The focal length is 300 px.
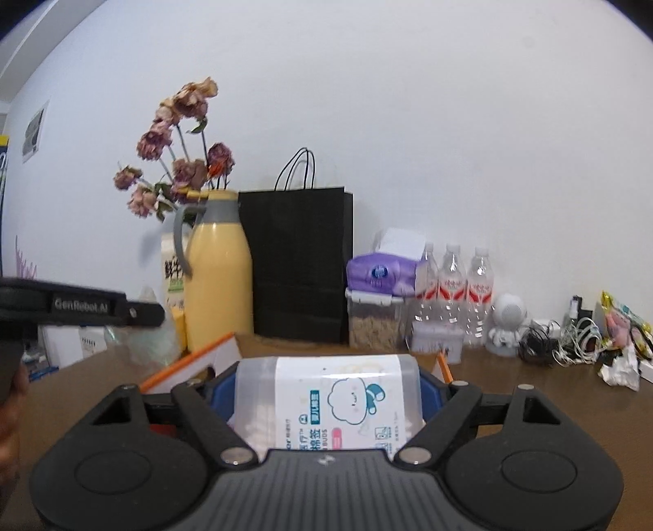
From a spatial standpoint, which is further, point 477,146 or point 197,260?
point 477,146

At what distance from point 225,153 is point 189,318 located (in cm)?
33.6

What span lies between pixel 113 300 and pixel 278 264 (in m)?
0.517

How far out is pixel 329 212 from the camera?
581mm

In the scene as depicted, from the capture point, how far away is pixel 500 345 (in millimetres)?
601

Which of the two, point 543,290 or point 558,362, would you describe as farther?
point 543,290

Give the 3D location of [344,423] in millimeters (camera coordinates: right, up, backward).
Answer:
(6, -44, -97)

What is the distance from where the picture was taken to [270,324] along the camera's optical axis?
660 millimetres

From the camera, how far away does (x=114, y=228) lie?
89.2cm

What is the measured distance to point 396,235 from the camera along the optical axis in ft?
2.007

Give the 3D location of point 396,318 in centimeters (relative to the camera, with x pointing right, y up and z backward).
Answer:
(12.9, -4.4, -56.3)

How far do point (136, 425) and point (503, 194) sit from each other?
74.2 cm

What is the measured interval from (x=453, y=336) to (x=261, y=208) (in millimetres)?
477

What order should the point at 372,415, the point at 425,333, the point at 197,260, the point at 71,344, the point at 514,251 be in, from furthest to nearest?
1. the point at 71,344
2. the point at 514,251
3. the point at 425,333
4. the point at 197,260
5. the point at 372,415

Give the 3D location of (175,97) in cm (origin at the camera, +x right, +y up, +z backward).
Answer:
(-26.9, 35.1, -40.3)

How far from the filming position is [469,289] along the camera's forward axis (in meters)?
0.602

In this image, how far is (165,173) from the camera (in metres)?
0.751

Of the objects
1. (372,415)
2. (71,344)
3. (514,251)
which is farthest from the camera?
(71,344)

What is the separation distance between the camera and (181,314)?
0.558 m

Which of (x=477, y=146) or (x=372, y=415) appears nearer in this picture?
(x=372, y=415)

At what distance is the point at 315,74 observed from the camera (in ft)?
2.085

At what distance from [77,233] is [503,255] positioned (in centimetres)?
154.5

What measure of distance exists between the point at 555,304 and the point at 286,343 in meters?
0.640
